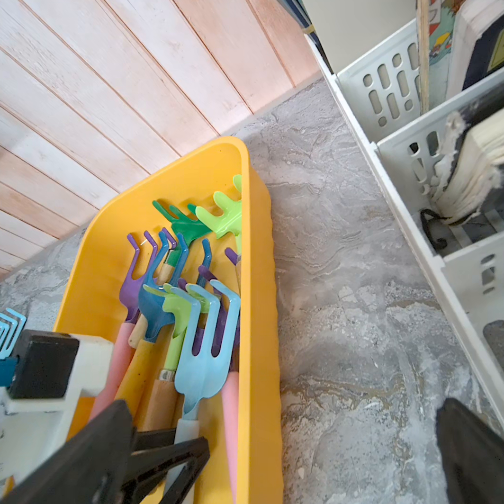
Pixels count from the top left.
55 mm forward along the gripper axis — would that still leave it short of the light blue hand rake near (202, 364)? Yes
Relative to where the hand is now, is the light blue hand rake near (202, 364) left or right? Pretty sure it's left.
